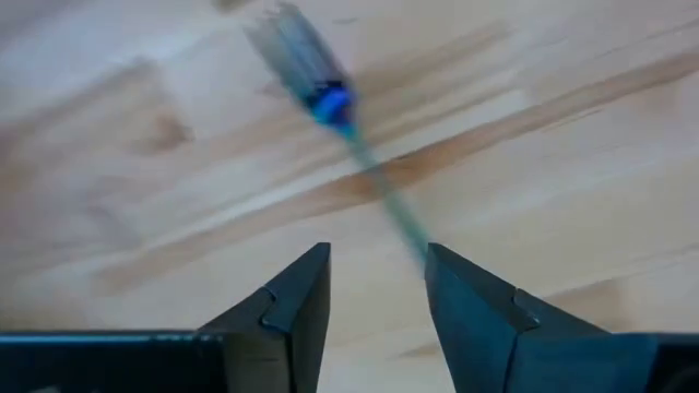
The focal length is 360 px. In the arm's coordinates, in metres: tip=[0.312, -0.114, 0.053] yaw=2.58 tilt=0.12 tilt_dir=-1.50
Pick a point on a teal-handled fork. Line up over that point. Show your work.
Teal-handled fork: at (328, 100)
Going straight down, the gripper lands at: (383, 201)
Error right in the image ≈ -0.026 m
Error up in the image ≈ 0.050 m
Image right, in the arm's axes = (cos(yaw), sin(yaw)) = (cos(2.58), sin(2.58)) = (-0.846, 0.533)
Image up, in the arm's axes = (-sin(yaw), cos(yaw)) = (-0.533, -0.846)
Move = error right × image right + error up × image up = -0.026 × (-0.846, 0.533) + 0.050 × (-0.533, -0.846) = (-0.005, -0.056) m
Goal = tip + move = (0.312, -0.114) + (-0.005, -0.056) = (0.307, -0.170) m
Distance to move = √((-0.005)² + (-0.056)²) = 0.056 m
Lined up before the move (within 0.02 m)? 0.056 ≥ 0.02, so no
